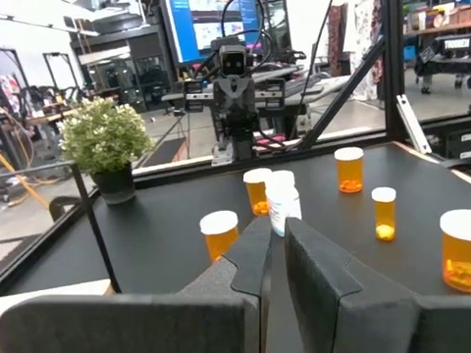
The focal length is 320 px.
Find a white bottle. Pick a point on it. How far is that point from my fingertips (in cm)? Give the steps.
Where the fingertips would meet: at (275, 235), depth ~ 11.0 cm
White bottle: at (284, 196), depth ~ 42.8 cm
Ahead = object depth - fingertip depth = 42.8 - 11.0 = 31.8 cm
Right of the fingertips ~ 4.1 cm
Down from the fingertips ~ 0.4 cm
Straight-line distance = sqrt(ahead**2 + right**2 + down**2) = sqrt(31.8**2 + 4.1**2 + 0.4**2) = 32.1 cm
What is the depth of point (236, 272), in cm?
6.7
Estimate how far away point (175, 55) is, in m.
1.421
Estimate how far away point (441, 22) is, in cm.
456.1
